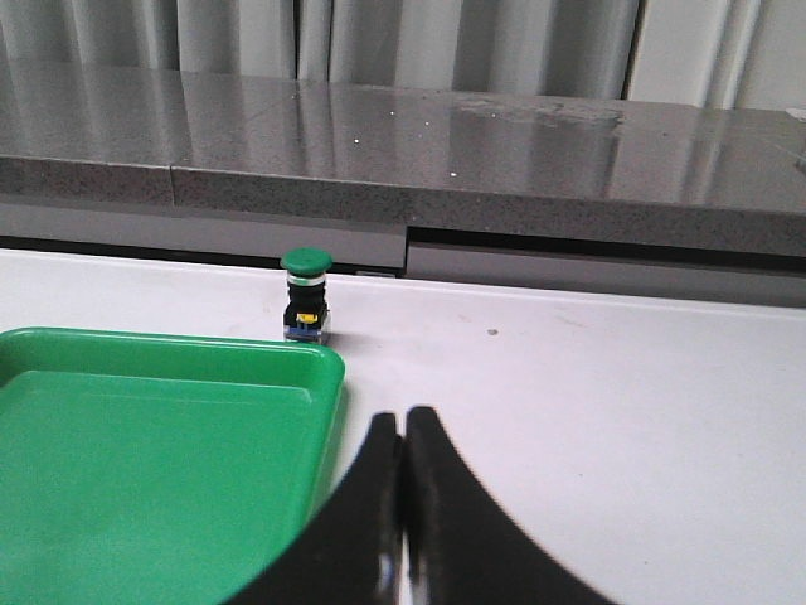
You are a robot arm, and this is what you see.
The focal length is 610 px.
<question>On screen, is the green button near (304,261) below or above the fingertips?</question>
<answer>above</answer>
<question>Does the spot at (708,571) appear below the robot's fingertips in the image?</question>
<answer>yes</answer>
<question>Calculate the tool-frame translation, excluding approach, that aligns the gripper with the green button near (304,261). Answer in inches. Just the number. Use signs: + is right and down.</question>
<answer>(-2.9, 2.8)</answer>
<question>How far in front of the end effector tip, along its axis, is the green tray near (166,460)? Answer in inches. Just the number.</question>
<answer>8.6</answer>
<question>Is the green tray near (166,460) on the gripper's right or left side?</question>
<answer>left</answer>
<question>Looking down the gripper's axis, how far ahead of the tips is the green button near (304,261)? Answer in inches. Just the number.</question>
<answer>13.3</answer>
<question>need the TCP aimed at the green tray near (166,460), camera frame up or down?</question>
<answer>down</answer>
